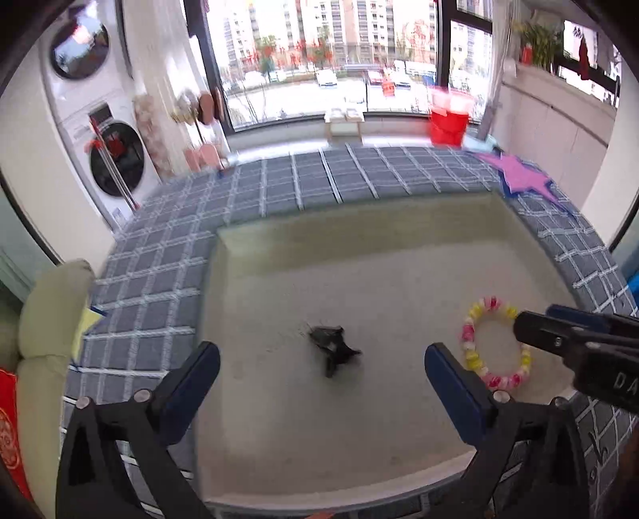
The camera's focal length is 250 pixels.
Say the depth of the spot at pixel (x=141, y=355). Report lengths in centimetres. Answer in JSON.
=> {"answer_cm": 16}
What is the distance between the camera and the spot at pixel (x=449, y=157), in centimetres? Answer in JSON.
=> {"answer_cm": 32}
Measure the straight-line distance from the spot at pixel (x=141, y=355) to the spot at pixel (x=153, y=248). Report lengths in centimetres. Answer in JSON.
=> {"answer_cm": 14}
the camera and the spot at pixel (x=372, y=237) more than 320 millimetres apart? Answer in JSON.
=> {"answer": false}
